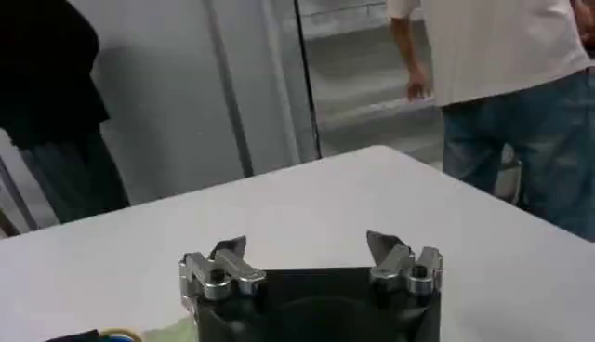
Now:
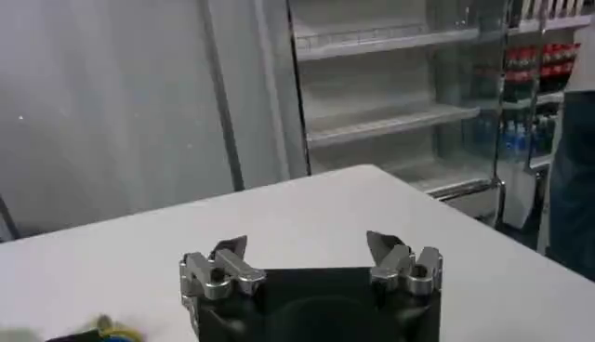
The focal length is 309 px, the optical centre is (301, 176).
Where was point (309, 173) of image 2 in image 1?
[319, 156]
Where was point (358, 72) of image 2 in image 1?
[368, 50]
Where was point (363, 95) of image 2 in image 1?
[373, 73]
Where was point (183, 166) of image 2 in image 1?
[192, 154]
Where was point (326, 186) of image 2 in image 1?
[337, 169]
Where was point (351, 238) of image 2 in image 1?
[365, 225]
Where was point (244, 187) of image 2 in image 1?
[254, 172]
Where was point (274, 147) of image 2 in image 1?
[283, 131]
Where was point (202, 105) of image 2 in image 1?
[208, 90]
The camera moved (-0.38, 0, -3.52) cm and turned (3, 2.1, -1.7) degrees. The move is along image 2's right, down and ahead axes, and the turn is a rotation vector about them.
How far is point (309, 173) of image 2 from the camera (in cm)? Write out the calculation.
Same point in image 1: (319, 156)
Lens distortion: small
With the camera's turn undone = (319, 156) rotated by (-3, -2.1, 1.7) degrees = (308, 173)
Disparity in x = 308 - 309 = -1 px, too small to triangulate
Depth by eye ≈ 127.1 cm
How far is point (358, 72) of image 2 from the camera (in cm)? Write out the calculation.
Same point in image 1: (368, 50)
Lens distortion: small
With the camera's turn undone = (368, 50) rotated by (-3, -2.1, 1.7) degrees = (358, 71)
Disparity in y = 71 - 72 = -1 px, too small to triangulate
Depth by eye ≈ 171.8 cm
